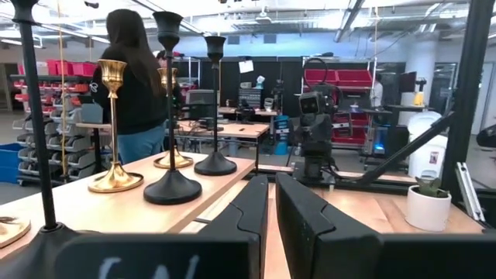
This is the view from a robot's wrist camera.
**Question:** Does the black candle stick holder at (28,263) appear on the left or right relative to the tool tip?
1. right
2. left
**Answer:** 2

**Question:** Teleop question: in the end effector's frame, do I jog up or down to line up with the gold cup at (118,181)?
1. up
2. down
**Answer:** 2

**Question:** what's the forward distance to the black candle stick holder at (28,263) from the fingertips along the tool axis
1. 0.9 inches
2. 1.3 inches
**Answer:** 1

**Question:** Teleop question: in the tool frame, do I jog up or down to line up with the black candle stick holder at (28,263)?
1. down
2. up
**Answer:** 1

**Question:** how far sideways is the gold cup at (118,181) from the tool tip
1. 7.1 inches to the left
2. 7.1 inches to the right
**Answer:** 1

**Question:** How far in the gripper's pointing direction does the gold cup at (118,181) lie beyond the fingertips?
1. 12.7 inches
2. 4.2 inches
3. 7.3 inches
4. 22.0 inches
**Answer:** 3

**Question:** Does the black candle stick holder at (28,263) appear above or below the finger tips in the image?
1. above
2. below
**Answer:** 2

